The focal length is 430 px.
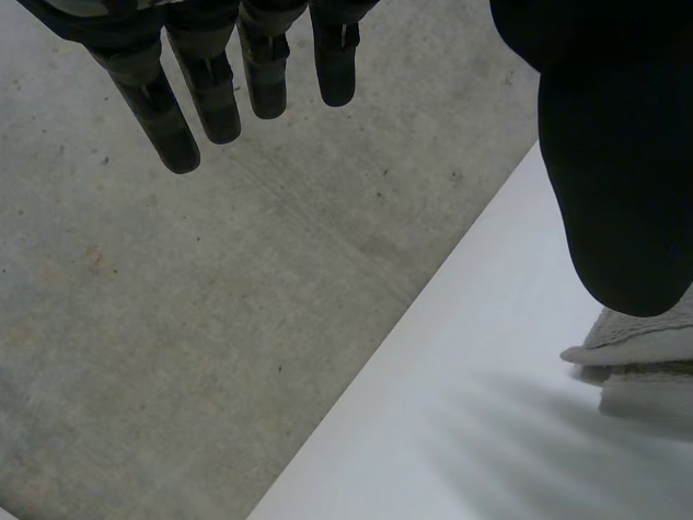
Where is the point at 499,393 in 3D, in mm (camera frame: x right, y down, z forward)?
(118, 103, 329)

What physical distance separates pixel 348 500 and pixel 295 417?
25.8 centimetres

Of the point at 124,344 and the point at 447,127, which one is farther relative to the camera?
the point at 447,127

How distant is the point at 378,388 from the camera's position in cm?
55.2

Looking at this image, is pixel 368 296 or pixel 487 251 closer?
pixel 487 251

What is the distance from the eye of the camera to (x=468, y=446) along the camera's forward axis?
31.6cm

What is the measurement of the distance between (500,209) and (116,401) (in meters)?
0.626

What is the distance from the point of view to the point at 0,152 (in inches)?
23.33

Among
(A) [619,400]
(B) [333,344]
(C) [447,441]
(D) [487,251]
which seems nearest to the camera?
(A) [619,400]

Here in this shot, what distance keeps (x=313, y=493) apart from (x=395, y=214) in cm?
41.8

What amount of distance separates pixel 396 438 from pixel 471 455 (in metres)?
0.118

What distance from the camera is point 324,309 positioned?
2.188 ft

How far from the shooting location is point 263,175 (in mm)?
661

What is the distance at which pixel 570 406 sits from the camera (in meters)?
0.263

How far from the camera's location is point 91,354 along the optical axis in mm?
600

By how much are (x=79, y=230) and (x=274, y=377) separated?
0.349 metres

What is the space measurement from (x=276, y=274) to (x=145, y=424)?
28.3 centimetres

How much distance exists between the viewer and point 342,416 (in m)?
0.588

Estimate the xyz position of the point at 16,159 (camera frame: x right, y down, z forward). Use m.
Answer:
(-0.459, -0.140, 0.596)

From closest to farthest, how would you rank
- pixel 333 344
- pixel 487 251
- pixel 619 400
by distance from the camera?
pixel 619 400 → pixel 487 251 → pixel 333 344

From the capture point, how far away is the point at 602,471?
218 mm

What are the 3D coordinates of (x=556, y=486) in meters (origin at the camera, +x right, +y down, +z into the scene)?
(0.116, 0.125, 0.233)

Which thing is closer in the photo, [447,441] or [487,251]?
[447,441]
